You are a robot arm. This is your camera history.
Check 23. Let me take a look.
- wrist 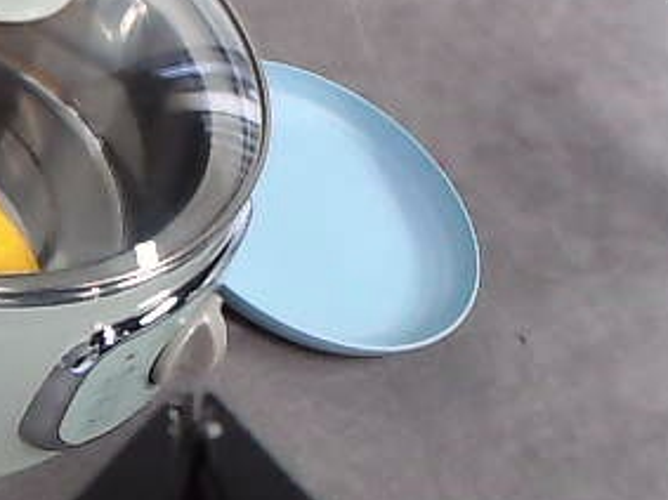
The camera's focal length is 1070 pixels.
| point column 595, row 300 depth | 67 cm |
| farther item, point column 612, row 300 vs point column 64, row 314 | Point column 612, row 300 |
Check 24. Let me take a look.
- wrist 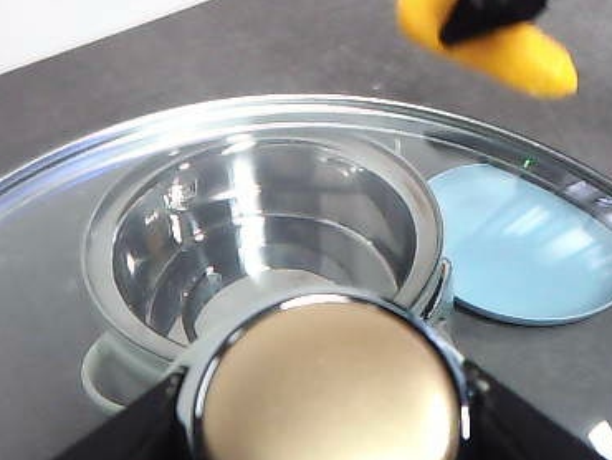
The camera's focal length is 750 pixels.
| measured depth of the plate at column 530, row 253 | 63 cm |
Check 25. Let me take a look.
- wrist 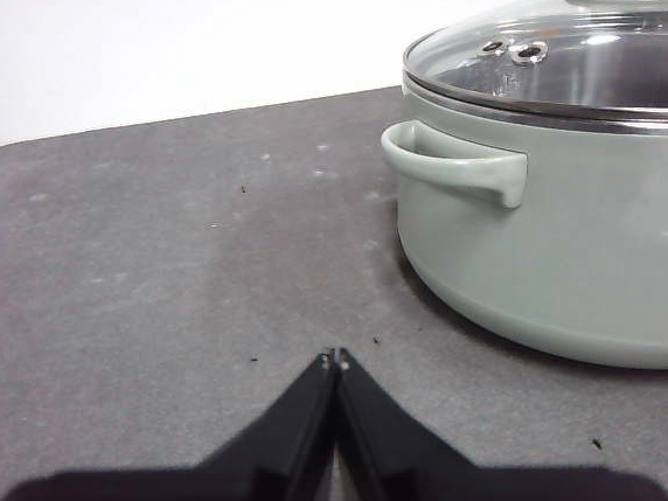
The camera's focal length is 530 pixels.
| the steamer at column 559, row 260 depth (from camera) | 23 cm |
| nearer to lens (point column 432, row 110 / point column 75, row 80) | Point column 432, row 110 |
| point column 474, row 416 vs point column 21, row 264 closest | Point column 474, row 416 |
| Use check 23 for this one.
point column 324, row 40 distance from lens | 71 cm |
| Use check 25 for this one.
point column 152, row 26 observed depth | 68 cm |
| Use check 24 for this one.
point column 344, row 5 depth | 94 cm |
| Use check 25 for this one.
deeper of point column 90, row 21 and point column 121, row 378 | Point column 90, row 21 |
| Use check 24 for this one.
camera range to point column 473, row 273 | 62 cm |
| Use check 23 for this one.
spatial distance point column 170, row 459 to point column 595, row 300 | 58 cm |
